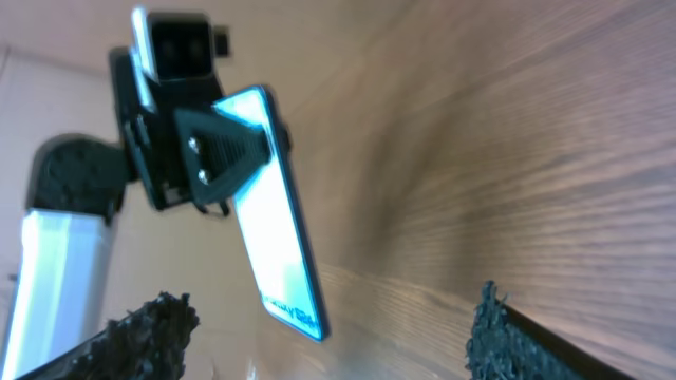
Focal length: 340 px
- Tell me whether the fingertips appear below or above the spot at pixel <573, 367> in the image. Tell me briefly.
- The fingertips appear above the spot at pixel <573, 367> in the image.
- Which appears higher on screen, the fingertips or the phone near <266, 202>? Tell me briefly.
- The phone near <266, 202> is higher in the photo.
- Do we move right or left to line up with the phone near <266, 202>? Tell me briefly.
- Hmm, left.
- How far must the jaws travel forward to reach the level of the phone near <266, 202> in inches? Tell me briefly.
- About 4.3 inches.
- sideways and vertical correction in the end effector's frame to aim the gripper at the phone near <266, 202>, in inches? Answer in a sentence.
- It's 1.6 inches left and 0.8 inches down in the gripper's frame.
